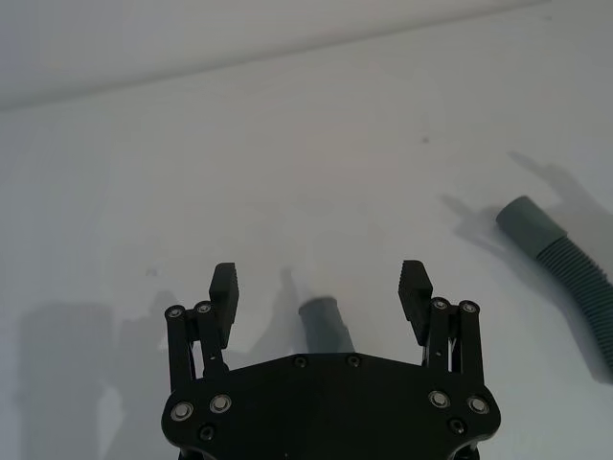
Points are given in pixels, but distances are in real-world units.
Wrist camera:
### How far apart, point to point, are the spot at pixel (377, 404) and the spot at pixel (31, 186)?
30.2 cm

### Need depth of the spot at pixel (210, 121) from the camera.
33.0 cm

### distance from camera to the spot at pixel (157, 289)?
25.0 cm

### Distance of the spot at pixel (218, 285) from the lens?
15.4 cm

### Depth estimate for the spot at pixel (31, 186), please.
28.1 cm

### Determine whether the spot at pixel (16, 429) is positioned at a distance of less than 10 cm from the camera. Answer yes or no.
no

